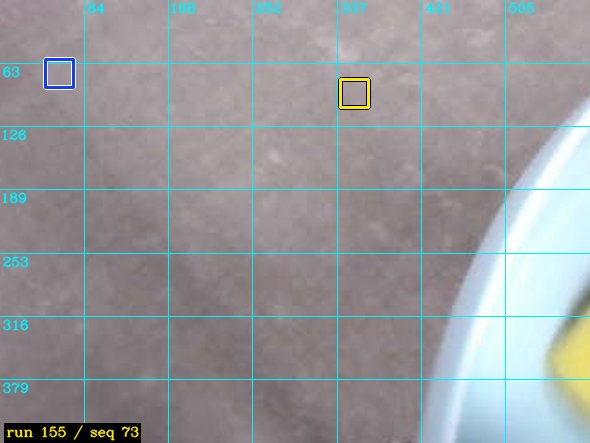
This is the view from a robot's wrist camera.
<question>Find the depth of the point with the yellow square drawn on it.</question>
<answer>The point with the yellow square drawn on it sits about 0.467m away.</answer>
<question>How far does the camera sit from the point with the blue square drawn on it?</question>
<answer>Depth: 0.479m.</answer>
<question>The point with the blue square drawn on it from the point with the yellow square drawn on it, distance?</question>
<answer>About 0.158m apart.</answer>
